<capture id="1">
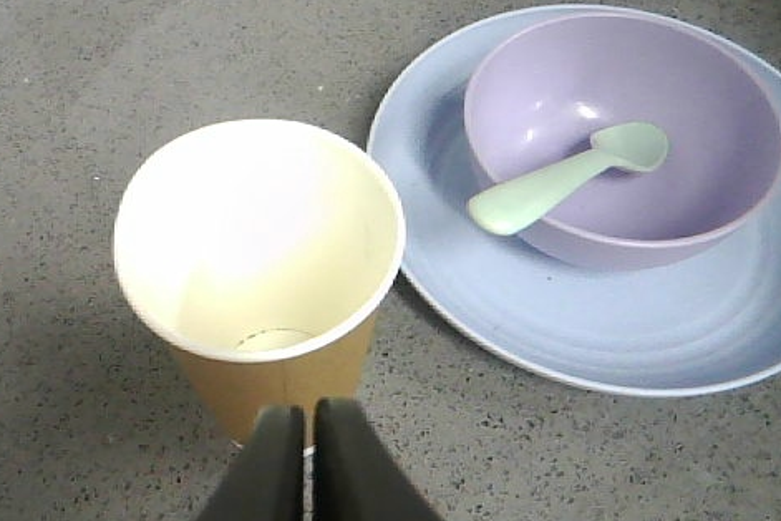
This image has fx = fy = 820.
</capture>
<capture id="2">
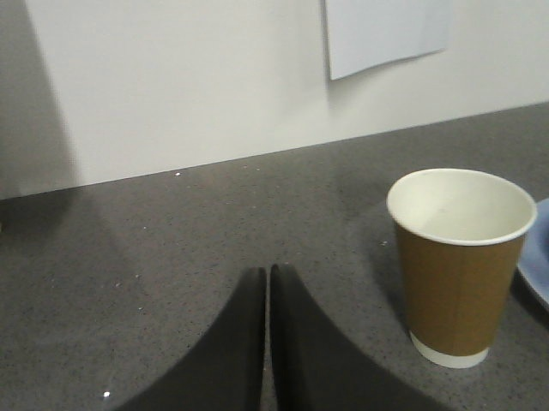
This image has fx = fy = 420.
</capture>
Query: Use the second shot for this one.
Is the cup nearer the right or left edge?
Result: Right
